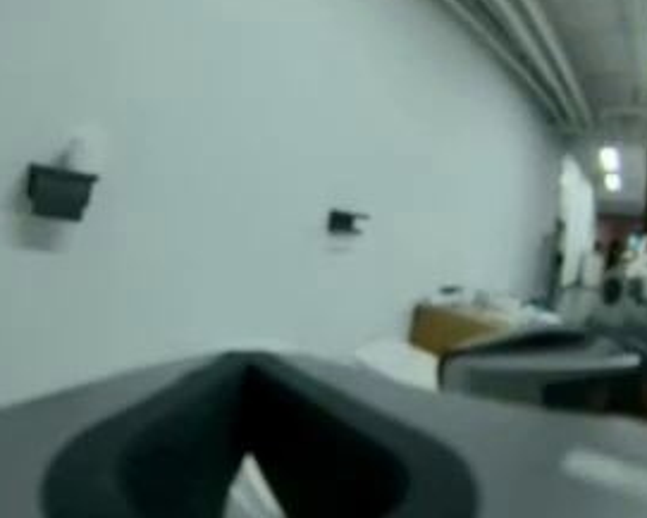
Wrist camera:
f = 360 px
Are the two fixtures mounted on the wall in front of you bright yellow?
No, the two fixtures on the wall are dark, close to black.
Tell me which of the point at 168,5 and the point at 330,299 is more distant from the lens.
point at 330,299
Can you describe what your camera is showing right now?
I see a pale wall with small dark fixtures mounted on it, part of a gripper along the bottom, and a blurry, cluttered room off to the right.
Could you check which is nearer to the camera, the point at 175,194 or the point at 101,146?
point at 101,146
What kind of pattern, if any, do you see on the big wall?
None, it's plain
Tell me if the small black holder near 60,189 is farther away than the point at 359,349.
no
